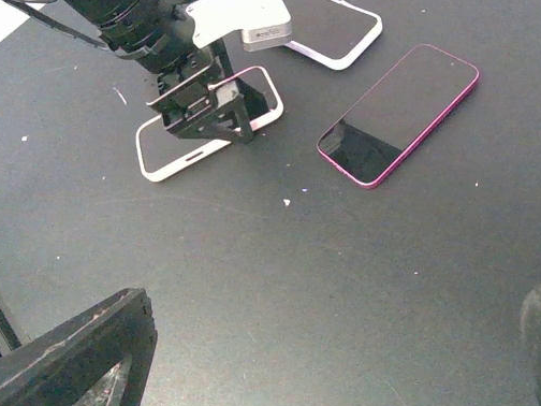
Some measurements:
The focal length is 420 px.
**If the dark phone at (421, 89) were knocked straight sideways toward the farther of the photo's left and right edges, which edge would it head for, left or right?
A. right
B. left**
B

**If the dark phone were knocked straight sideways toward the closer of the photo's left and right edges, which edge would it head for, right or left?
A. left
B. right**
B

